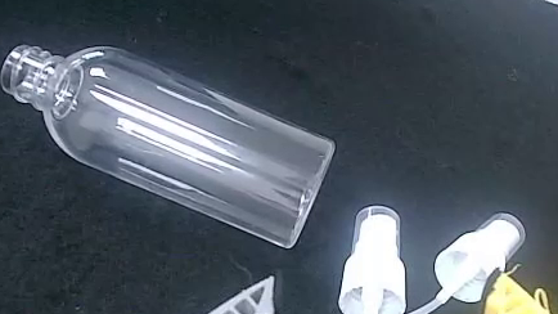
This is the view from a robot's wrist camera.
**Question:** What would the uncapped bottle at pixel (184,143) measure tip to tip (cm)?
**Answer:** Roughly 12.1 centimeters.

**Question:** 2 centimeters of clearance, enough for the uncapped bottle at pixel (184,143)? Yes or no?
**Answer:** no

